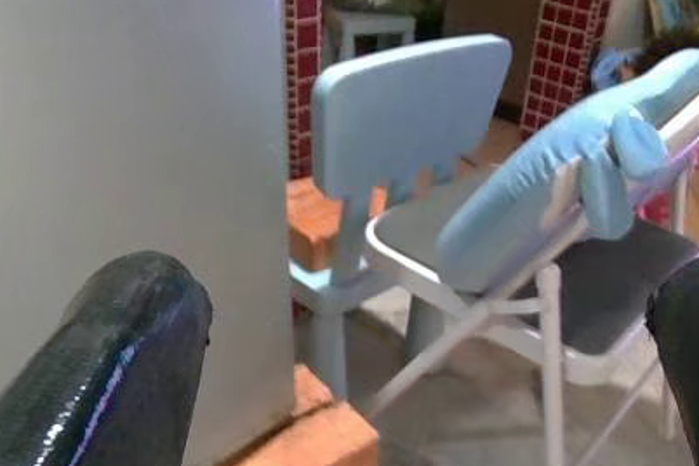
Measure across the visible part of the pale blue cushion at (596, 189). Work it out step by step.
True span ≈ 12.7 cm
Edges: (546, 128), (628, 227)
Span in the image = √((628 - 546)² + (227 - 128)²) = 129 px
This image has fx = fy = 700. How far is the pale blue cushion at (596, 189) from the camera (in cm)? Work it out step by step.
Distance = focal length · true span / span in the image = 700 · 12.7 / 129 = 68.9 cm
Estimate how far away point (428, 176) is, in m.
1.073
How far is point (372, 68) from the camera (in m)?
0.870
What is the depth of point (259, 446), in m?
0.903
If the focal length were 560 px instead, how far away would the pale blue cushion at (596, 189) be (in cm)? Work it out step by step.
Distance = focal length · true span / span in the image = 560 · 12.7 / 129 = 55.1 cm
